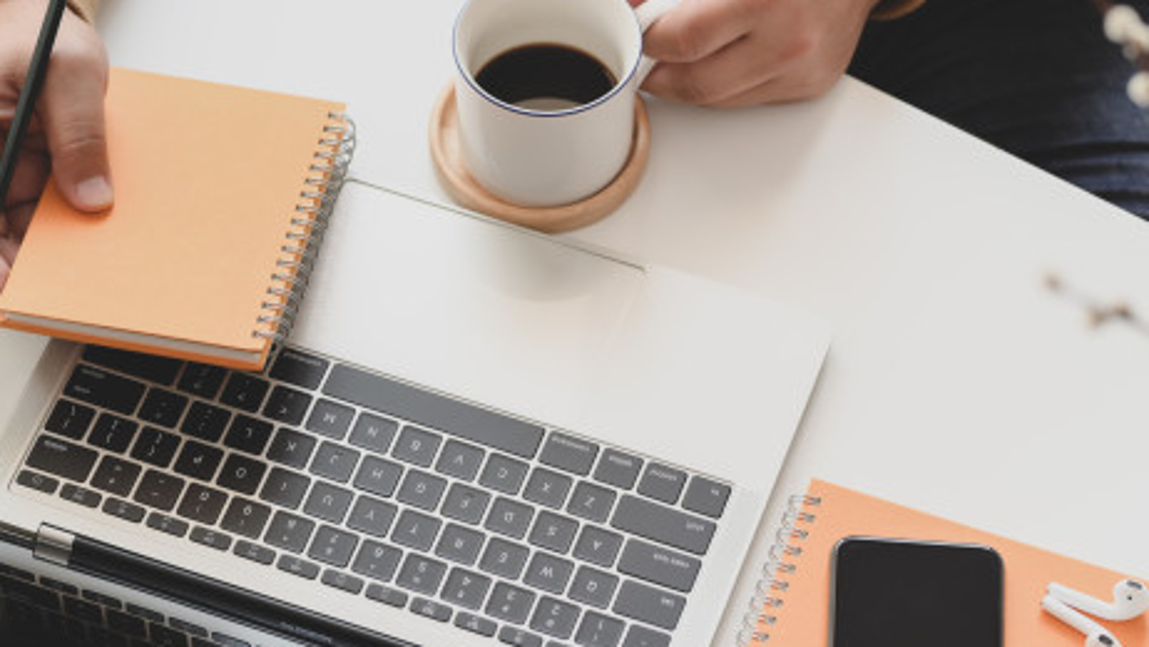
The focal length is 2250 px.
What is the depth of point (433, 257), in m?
0.940
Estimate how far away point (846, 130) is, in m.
0.975
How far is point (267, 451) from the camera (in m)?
0.903
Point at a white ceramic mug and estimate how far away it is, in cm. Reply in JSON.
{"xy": [550, 123], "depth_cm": 88.6}
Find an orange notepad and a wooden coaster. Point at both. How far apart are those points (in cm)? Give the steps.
Orange notepad: pixel (187, 222), depth ≈ 92.0 cm
Wooden coaster: pixel (516, 210), depth ≈ 94.6 cm
Gap in the image plane ≈ 13.3 cm
Depth gap = 94.6 − 92.0 = 2.6 cm
Straight-line distance = √(gap in the image plane² + depth gap²) = √(13.3² + 2.6²) = 13.6 cm
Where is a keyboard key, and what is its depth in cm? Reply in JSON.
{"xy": [433, 411], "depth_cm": 90.8}
